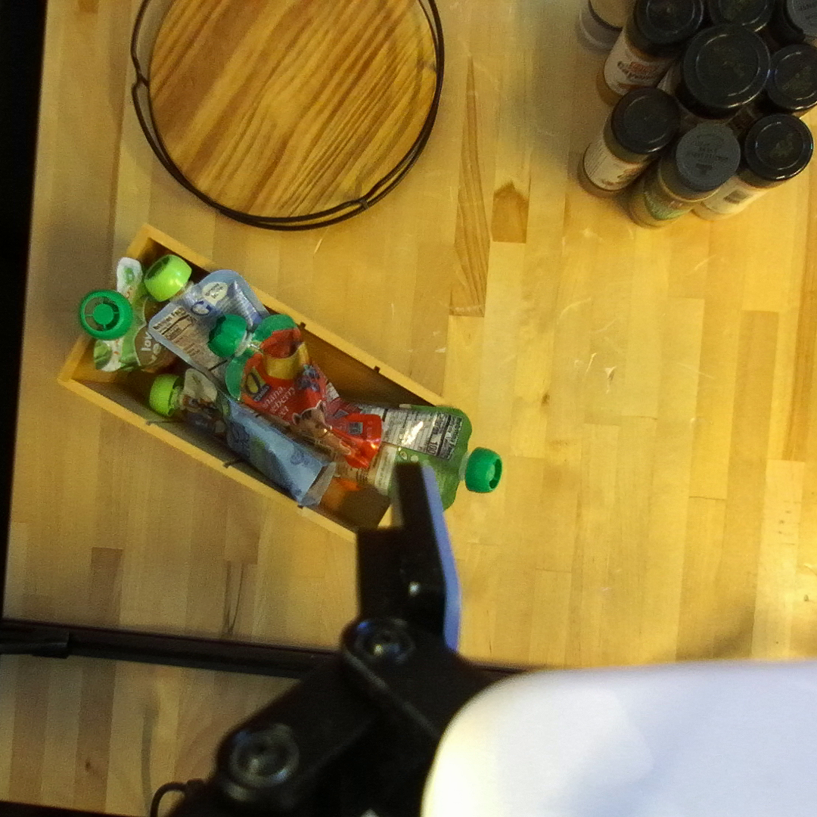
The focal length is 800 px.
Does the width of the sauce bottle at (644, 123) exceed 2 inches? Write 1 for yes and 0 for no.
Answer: 0
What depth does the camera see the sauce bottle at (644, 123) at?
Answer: 20.5 inches
